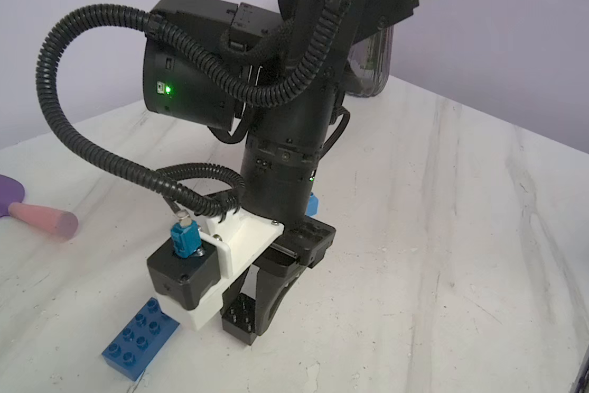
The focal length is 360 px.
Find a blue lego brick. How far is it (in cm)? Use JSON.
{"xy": [134, 347], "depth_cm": 31.1}
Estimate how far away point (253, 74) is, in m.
0.224
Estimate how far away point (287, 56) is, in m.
0.214
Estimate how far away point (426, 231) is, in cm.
45.4
